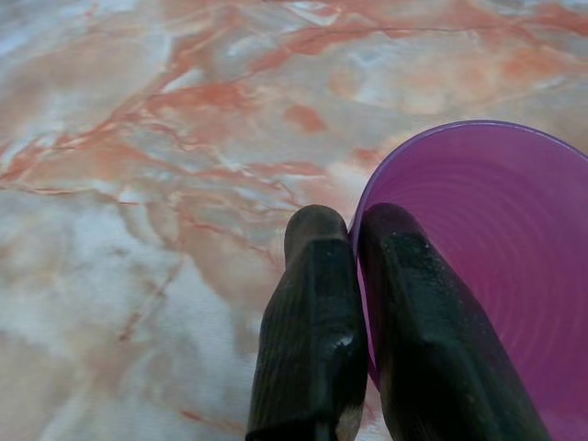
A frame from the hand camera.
Quick one: depth of the point at (x=108, y=247)? Measure in cm. Answer in JSON. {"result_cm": 18.4}
Is the point at (x=524, y=35) nearer than 43 centimeters to the camera or not? Answer in JSON. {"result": true}
Checking: how far is the point at (x=375, y=243) from my camera right now? Measure in cm. Answer in JSON. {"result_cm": 7.9}
Say which is more distant from the camera: the point at (x=288, y=236) or the point at (x=258, y=236). Answer in JSON. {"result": "point at (x=258, y=236)"}
Estimate the distance from the camera to the point at (x=156, y=305). Measure in cm. Answer in JSON. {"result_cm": 17.2}
At what distance from the camera does the point at (x=549, y=186) appear? Measure in cm. Answer in JSON. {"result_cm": 11.6}
